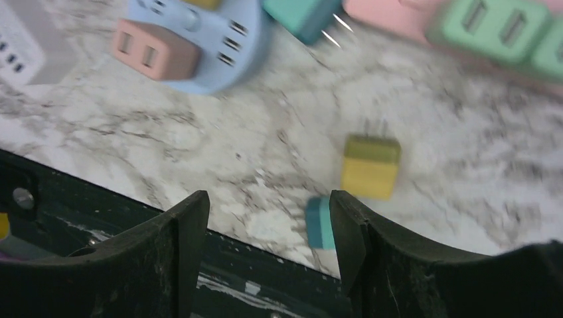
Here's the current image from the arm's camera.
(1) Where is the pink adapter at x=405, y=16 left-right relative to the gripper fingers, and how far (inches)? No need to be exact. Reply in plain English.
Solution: Should be 3 inches to the right.
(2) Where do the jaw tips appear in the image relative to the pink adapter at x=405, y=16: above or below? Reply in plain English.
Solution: In the image, the jaw tips are below the pink adapter at x=405, y=16.
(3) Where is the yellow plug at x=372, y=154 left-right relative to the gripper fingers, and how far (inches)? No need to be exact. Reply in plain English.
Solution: Should be 3 inches to the right.
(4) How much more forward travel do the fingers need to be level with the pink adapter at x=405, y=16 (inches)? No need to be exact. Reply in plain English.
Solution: About 4 inches, forward only.
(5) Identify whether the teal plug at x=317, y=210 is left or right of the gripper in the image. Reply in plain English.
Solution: My answer: right.
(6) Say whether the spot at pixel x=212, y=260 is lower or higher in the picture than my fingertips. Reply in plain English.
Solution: The spot at pixel x=212, y=260 is lower in the picture.
